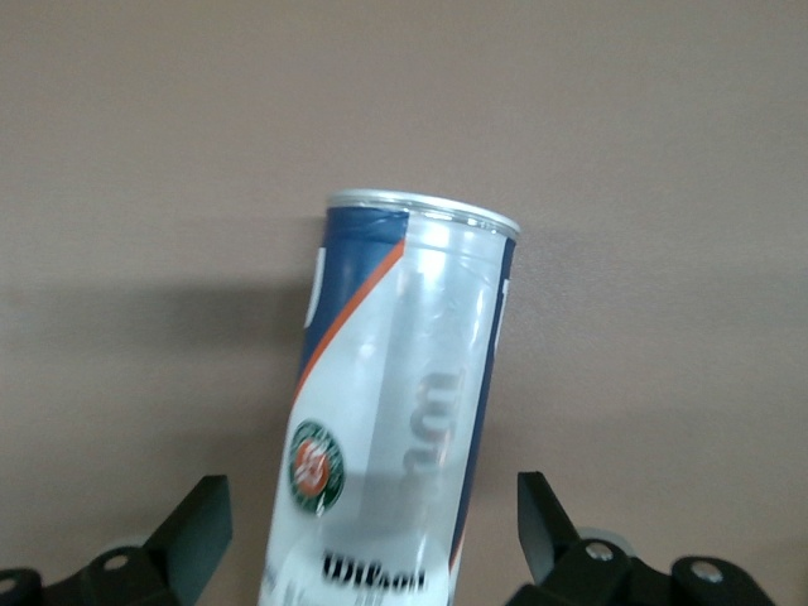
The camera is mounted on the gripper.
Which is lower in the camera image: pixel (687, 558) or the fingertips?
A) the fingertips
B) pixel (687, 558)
B
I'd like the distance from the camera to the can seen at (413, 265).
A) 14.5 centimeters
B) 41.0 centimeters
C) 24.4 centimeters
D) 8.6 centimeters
A
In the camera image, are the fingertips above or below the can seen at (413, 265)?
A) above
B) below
B
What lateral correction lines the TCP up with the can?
1.3 centimeters to the right
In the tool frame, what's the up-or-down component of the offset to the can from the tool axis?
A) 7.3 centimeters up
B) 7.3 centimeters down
A
